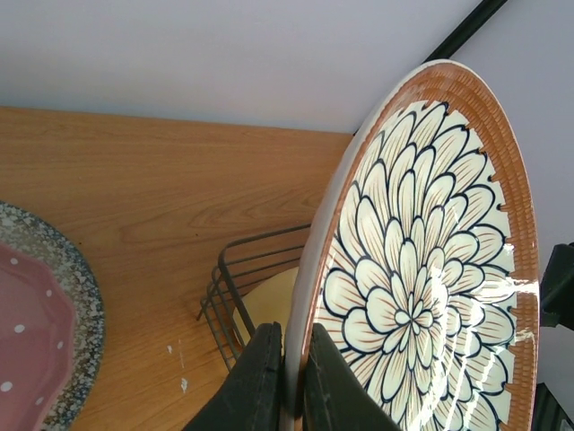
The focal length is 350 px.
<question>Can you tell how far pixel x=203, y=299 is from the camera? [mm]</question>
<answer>419mm</answer>
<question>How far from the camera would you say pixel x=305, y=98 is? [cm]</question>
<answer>72.3cm</answer>
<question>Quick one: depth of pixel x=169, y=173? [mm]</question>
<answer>503mm</answer>
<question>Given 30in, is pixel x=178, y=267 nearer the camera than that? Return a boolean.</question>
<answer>True</answer>
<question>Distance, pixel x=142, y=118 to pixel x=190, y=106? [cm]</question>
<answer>8.5cm</answer>
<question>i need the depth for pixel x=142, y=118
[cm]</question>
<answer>53.5cm</answer>
